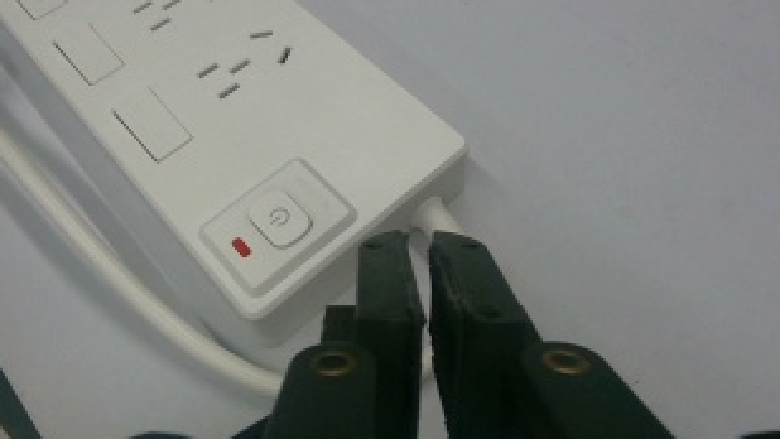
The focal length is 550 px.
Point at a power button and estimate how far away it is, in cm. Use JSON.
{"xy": [278, 218], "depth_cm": 15.6}
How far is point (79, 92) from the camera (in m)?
0.18
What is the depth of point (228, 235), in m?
0.15
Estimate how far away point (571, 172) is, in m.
0.19
